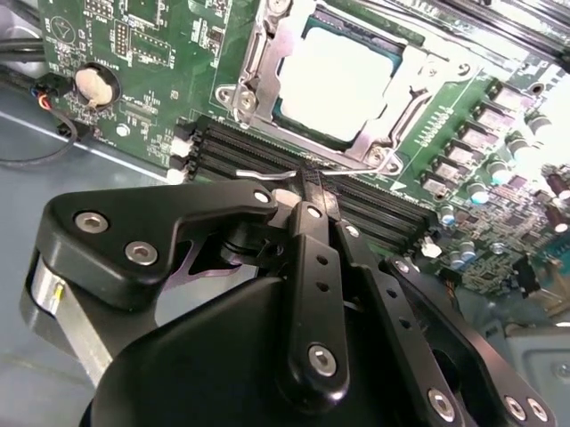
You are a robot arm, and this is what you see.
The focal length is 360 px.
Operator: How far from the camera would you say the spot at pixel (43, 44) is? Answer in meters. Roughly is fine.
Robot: 0.19 meters
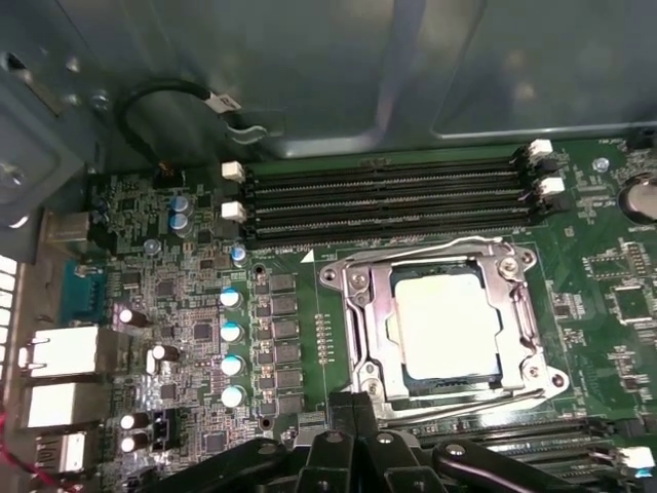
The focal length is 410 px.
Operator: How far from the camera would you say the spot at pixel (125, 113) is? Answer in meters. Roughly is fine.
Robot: 0.16 meters
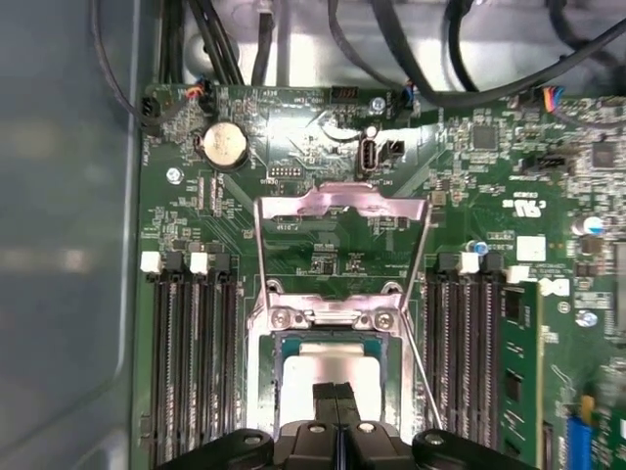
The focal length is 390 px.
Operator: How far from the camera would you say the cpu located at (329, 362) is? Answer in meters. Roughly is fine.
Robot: 0.17 meters
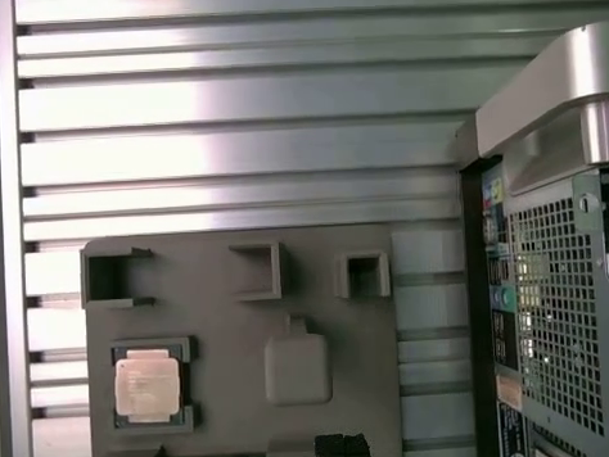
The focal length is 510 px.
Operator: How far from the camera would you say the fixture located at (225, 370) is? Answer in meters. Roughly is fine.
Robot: 0.36 meters
